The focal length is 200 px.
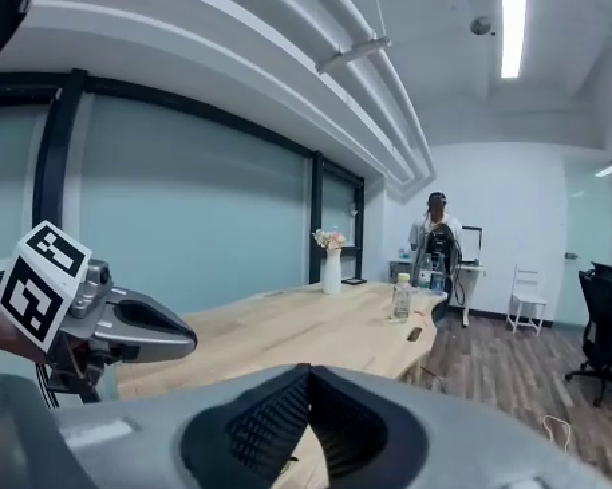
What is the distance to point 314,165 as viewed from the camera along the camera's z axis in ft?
5.959

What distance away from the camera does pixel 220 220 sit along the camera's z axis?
121.0 centimetres

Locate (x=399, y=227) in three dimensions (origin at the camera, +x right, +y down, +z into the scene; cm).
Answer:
(162.7, -32.3, 336.1)

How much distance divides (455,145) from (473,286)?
2.233 meters

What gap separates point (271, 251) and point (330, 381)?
4.886ft

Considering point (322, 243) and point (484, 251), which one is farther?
point (484, 251)

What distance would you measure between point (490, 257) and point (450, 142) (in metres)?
1.928

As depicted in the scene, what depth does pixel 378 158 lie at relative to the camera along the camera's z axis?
2.399 m

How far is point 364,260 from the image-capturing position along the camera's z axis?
8.522ft

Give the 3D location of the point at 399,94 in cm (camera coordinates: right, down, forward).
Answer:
(64.7, -106.4, 119.9)

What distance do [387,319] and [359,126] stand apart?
1.694m

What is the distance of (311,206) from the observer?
183.5 centimetres

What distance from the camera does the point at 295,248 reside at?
1762 mm

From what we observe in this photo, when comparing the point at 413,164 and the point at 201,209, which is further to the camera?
the point at 413,164

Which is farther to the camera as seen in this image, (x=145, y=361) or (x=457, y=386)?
(x=457, y=386)

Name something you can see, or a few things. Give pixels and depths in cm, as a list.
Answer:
- bottle (402, 299): 66.4 cm
- vase (332, 271): 105.9 cm

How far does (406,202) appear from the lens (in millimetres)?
3292

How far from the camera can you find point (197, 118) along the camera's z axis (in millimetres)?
1036
